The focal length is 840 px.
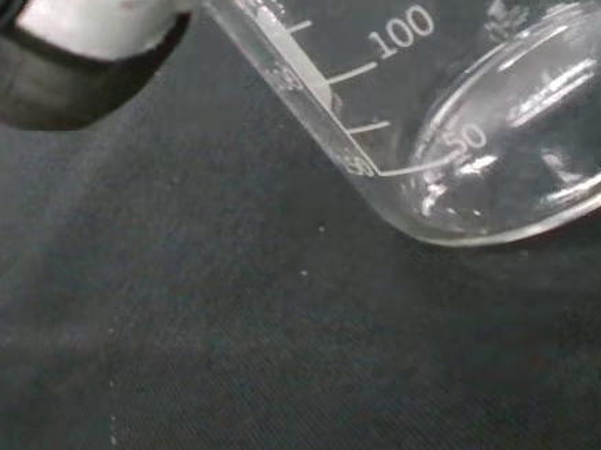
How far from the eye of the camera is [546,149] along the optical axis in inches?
5.29

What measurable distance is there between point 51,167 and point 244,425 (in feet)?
0.399

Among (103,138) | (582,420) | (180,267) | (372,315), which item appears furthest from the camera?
(103,138)

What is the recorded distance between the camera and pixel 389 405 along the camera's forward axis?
0.129 m

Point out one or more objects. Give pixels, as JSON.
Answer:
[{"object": "beaker", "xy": [494, 73]}]

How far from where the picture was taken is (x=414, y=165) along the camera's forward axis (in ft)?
0.457

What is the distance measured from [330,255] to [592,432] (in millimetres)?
59

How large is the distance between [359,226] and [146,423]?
5.3 cm

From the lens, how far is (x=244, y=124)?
0.199m

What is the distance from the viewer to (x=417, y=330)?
136mm

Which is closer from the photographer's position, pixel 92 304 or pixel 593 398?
pixel 593 398

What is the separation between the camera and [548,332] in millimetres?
124

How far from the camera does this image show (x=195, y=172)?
19.7 centimetres

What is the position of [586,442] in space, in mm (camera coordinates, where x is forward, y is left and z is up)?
(111, -37, -28)

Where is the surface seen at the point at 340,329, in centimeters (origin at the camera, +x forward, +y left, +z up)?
(14.4, -0.7, -1.8)

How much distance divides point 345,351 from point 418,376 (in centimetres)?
1.5

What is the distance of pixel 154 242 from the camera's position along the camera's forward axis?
0.187m

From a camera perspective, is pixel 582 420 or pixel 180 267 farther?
pixel 180 267
